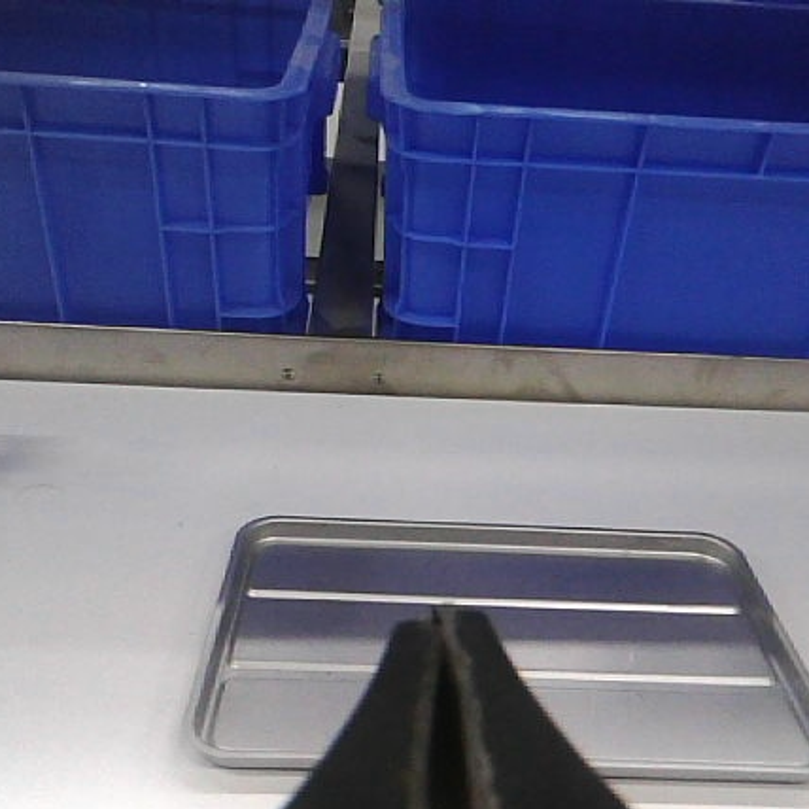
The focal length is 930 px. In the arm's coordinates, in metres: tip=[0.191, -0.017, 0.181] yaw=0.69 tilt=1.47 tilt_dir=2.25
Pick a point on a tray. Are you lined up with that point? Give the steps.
Tray: pixel (647, 641)
Spot straight below the gripper: below the image
Gap right in the image ≈ 0.094 m
Gap up in the image ≈ 0.222 m
Image right, in the arm's axes = (cos(yaw), sin(yaw)) = (cos(0.69), sin(0.69)) = (0.771, 0.637)
Image up, in the arm's axes = (-sin(yaw), cos(yaw)) = (-0.637, 0.771)
Move = gap right * image right + gap up * image up = 0.094 * (0.771, 0.637) + 0.222 * (-0.637, 0.771) = (-0.069, 0.231) m
New position = tip + move = (0.191, -0.017) + (-0.069, 0.231) = (0.122, 0.214) m
Distance to move = sqrt((-0.069)^2 + 0.231^2) = 0.241 m
Lined up (within 0.02 m)? 0.241 >= 0.02, so no
